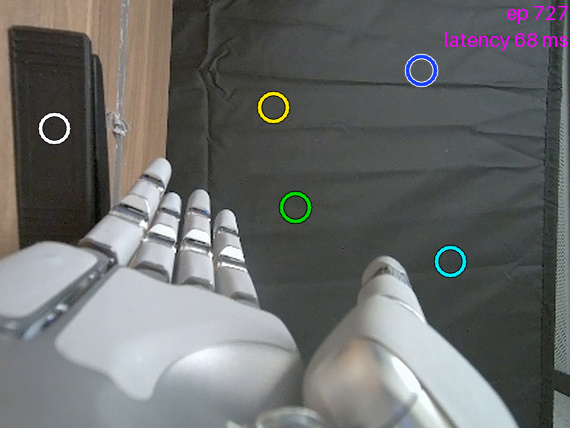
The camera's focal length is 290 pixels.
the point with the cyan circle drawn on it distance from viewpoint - 70.1 centimeters
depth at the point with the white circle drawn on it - 13.6 centimeters
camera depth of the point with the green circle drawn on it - 60.9 centimeters
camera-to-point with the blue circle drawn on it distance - 68.9 centimeters
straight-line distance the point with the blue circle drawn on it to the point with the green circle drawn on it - 38.9 centimeters
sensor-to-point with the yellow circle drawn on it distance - 60.0 centimeters
